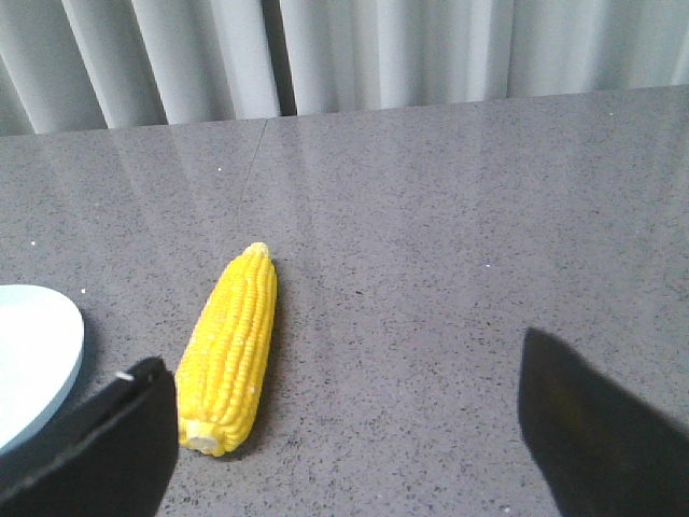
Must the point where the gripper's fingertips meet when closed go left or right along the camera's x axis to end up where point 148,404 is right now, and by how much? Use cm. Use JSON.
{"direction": "left", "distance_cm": 3.9}

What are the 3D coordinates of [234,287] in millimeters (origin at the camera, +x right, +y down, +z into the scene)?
(-74, 28, 365)

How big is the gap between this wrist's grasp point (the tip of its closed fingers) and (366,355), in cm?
25.0

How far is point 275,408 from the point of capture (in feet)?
1.10

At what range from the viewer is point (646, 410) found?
3.33 inches

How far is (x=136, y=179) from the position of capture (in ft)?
1.98

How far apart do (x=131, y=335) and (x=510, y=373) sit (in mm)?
273

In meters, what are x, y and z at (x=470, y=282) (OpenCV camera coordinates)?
(0.101, 0.029, 0.413)

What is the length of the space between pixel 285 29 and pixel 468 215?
348 millimetres

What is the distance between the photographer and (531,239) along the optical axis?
0.45 meters

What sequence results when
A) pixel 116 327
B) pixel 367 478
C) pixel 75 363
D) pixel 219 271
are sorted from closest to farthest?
pixel 367 478
pixel 75 363
pixel 116 327
pixel 219 271

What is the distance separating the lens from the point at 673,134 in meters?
0.57

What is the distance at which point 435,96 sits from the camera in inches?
27.91

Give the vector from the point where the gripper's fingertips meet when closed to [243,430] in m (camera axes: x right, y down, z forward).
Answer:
(-0.058, 0.072, 0.183)

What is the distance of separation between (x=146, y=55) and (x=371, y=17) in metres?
0.30

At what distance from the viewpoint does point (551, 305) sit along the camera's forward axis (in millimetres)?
386

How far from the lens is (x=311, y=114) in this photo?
707 mm

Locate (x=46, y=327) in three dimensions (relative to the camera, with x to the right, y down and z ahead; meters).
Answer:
(-0.221, 0.062, 0.402)

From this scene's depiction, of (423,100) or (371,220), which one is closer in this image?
(371,220)

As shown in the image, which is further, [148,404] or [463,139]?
[463,139]

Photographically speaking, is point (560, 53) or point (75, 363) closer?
point (75, 363)

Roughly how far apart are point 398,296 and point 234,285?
4.94 inches

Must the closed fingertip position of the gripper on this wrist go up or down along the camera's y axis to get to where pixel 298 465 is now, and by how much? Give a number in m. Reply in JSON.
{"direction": "down", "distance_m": 0.093}

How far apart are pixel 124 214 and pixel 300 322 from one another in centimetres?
25.8

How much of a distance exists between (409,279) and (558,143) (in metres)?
0.28

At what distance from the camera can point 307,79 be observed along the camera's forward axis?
693mm

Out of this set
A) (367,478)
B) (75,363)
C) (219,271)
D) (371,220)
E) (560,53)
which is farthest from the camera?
(560,53)
